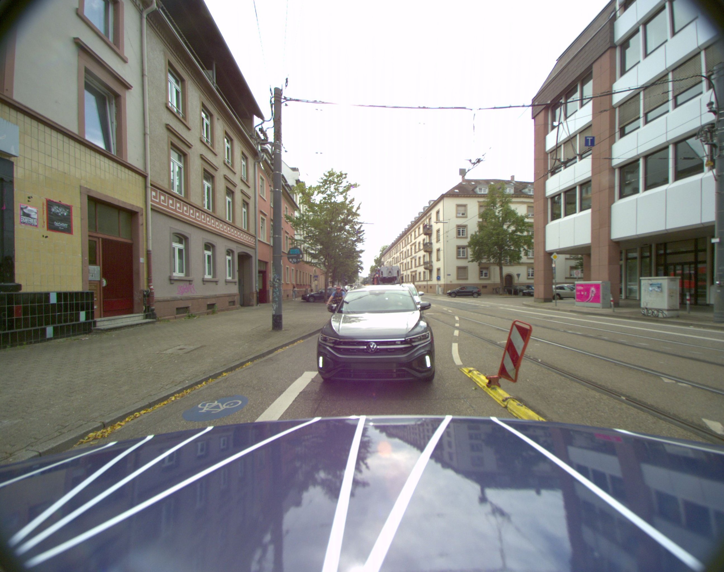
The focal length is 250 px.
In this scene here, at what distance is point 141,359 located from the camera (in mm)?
5466

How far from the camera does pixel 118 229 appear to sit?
8.01m

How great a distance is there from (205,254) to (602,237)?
2182 cm

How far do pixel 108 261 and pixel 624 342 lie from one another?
48.9 feet

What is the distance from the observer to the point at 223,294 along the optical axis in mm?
13933

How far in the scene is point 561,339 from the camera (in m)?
7.40

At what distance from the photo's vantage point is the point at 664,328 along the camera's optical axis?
9655 mm

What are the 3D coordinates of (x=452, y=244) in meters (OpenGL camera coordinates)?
(13.57, 6.77, -38.67)

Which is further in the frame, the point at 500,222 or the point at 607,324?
the point at 500,222

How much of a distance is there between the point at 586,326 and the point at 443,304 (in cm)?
1153

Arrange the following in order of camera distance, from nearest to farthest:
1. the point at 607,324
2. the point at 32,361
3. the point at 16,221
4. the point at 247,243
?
the point at 32,361, the point at 16,221, the point at 607,324, the point at 247,243

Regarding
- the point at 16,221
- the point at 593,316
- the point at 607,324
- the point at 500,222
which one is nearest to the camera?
the point at 16,221

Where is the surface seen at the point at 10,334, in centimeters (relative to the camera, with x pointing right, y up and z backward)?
(-722, -93, -520)

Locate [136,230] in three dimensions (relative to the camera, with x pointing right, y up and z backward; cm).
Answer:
(-749, 192, -839)

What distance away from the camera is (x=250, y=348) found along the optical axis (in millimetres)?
6640

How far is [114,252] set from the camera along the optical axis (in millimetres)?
7810

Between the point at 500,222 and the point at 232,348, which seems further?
the point at 500,222

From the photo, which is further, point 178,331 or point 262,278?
point 262,278

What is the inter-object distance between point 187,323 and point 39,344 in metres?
4.58

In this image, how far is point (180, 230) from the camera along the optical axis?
10.6 m

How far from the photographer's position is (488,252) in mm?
31887

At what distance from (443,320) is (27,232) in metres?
12.9

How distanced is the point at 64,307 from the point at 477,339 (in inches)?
424
